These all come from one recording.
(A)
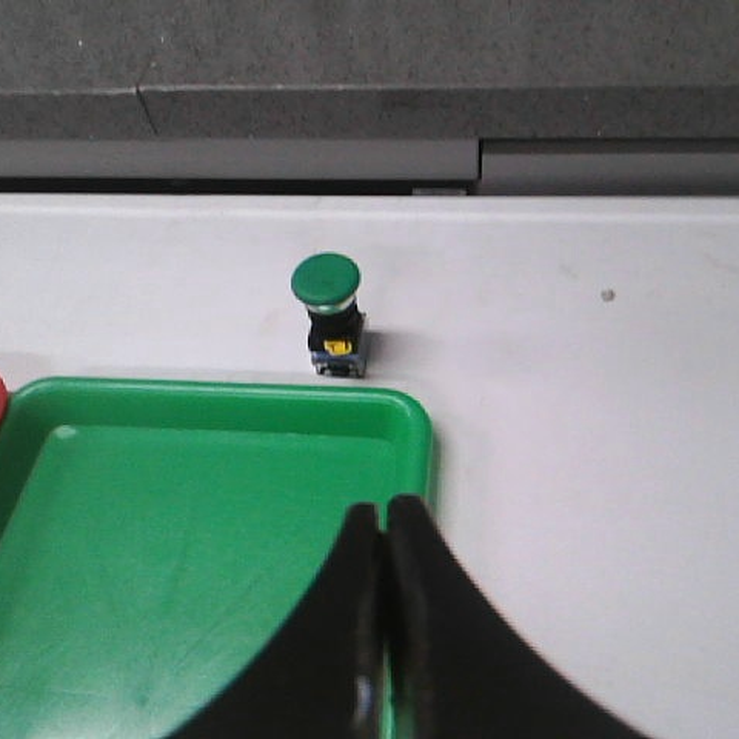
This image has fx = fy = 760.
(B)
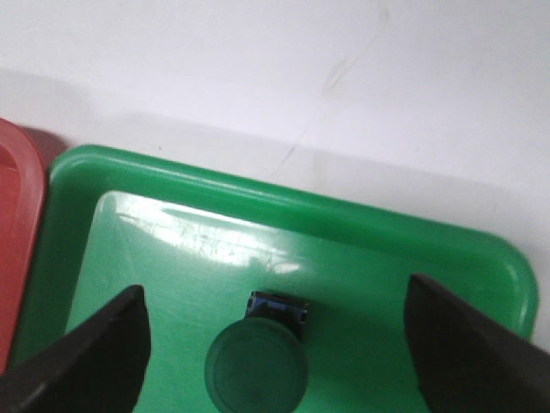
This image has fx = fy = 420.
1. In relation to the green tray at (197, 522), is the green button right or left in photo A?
right
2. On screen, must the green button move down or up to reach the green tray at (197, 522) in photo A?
down
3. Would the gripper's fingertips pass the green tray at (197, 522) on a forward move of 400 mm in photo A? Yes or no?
yes
